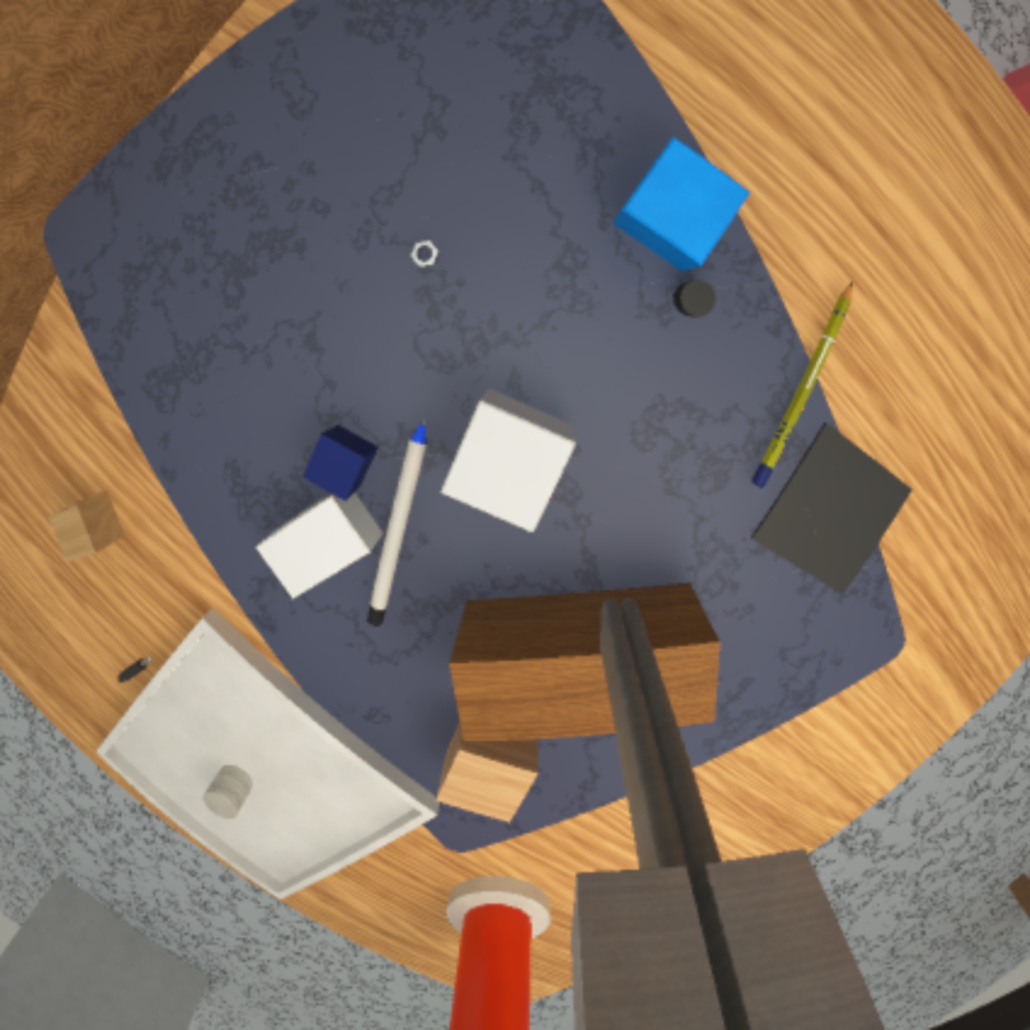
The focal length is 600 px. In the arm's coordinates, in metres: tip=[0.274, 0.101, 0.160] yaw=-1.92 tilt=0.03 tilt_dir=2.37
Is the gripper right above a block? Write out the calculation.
Block: pixel (557, 661)
Where the gripper would land: (578, 455)
Error right in the picture ≈ -0.012 m
Error up in the picture ≈ -0.087 m
Picture right, in the arm's axes = (cos(yaw), sin(yaw)) = (cos(-1.92), sin(-1.92)) = (-0.342, -0.940)
Picture up, in the arm's axes = (-sin(yaw), cos(yaw)) = (0.940, -0.342)
Move = error right * picture right + error up * picture up = -0.012 * (-0.342, -0.940) + (-0.087) * (0.940, -0.342) = (-0.078, 0.041) m
New position = tip + move = (0.274, 0.101) + (-0.078, 0.041) = (0.196, 0.142) m
Length of the move = sqrt((-0.078)^2 + 0.041^2) = 0.088 m
Lined up (within 0.02 m)? 0.088 >= 0.02, so no
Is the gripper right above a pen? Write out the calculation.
Pen: pixel (397, 525)
Where the gripper would land: (578, 455)
Error right in the picture ≈ -0.102 m
Error up in the picture ≈ -0.038 m
Picture right, in the arm's axes = (cos(yaw), sin(yaw)) = (cos(-1.92), sin(-1.92)) = (-0.342, -0.940)
Picture up, in the arm's axes = (-sin(yaw), cos(yaw)) = (0.940, -0.342)
Move = error right * picture right + error up * picture up = -0.102 * (-0.342, -0.940) + (-0.038) * (0.940, -0.342) = (-0.001, 0.109) m
New position = tip + move = (0.274, 0.101) + (-0.001, 0.109) = (0.273, 0.210) m
Length of the move = sqrt((-0.001)^2 + 0.109^2) = 0.109 m
Lined up (within 0.02 m)? 0.109 >= 0.02, so no
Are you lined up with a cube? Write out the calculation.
Cube: pixel (508, 460)
Where the gripper would land: (578, 455)
Error right in the picture ≈ -0.035 m
Error up in the picture ≈ 0.009 m
Picture right, in the arm's axes = (cos(yaw), sin(yaw)) = (cos(-1.92), sin(-1.92)) = (-0.342, -0.940)
Picture up, in the arm's axes = (-sin(yaw), cos(yaw)) = (0.940, -0.342)
Move = error right * picture right + error up * picture up = -0.035 * (-0.342, -0.940) + 0.009 * (0.940, -0.342) = (0.020, 0.030) m
New position = tip + move = (0.274, 0.101) + (0.020, 0.030) = (0.294, 0.131) m
Length of the move = sqrt(0.020^2 + 0.030^2) = 0.036 m
Lined up (within 0.02 m)? 0.036 >= 0.02, so no
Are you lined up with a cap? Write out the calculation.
Cap: pixel (695, 297)
Where the gripper would land: (578, 455)
Error right in the picture ≈ 0.058 m
Error up in the picture ≈ 0.088 m
Picture right, in the arm's axes = (cos(yaw), sin(yaw)) = (cos(-1.92), sin(-1.92)) = (-0.342, -0.940)
Picture up, in the arm's axes = (-sin(yaw), cos(yaw)) = (0.940, -0.342)
Move = error right * picture right + error up * picture up = 0.058 * (-0.342, -0.940) + 0.088 * (0.940, -0.342) = (0.063, -0.085) m
New position = tip + move = (0.274, 0.101) + (0.063, -0.085) = (0.337, 0.016) m
Length of the move = sqrt(0.063^2 + (-0.085)^2) = 0.106 m
Lined up (within 0.02 m)? 0.106 >= 0.02, so no
